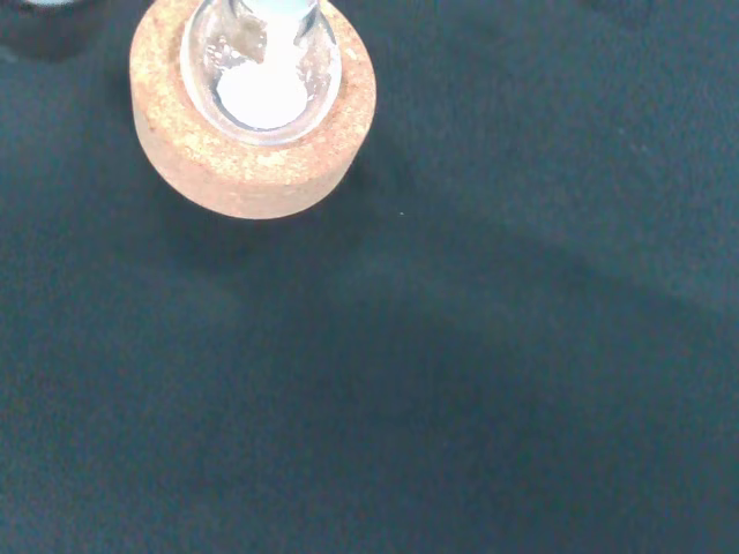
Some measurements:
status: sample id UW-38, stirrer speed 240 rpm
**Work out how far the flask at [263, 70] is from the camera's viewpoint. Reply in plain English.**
The photo places the flask at [263, 70] at a depth of 21.4 centimetres.

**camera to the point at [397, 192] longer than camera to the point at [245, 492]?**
Yes.

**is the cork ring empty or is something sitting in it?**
something's sitting in it

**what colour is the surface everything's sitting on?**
it's a dark blue-grey surface.

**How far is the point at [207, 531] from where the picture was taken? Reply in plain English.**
From where the picture was taken, the point at [207, 531] is about 21.2 centimetres away.

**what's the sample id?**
UW-38

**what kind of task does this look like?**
some sort of chemistry lab work

